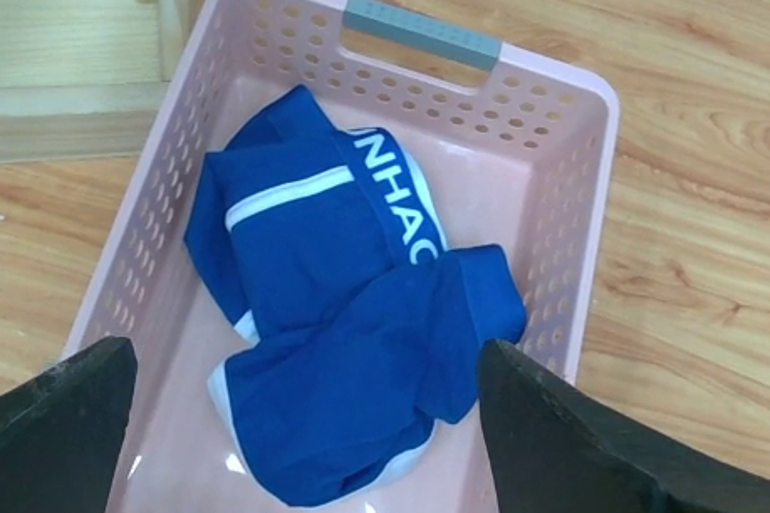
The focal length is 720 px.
Which way, right or left, should the pink basket seen at [133, 250] be pushed, as seen from the camera, to bring it to the middle of the picture? Format: JSON
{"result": "right"}
Starting at the middle of the photo, does the path to the pink basket seen at [133, 250] head towards or away from the left border? Format: JSON
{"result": "towards"}
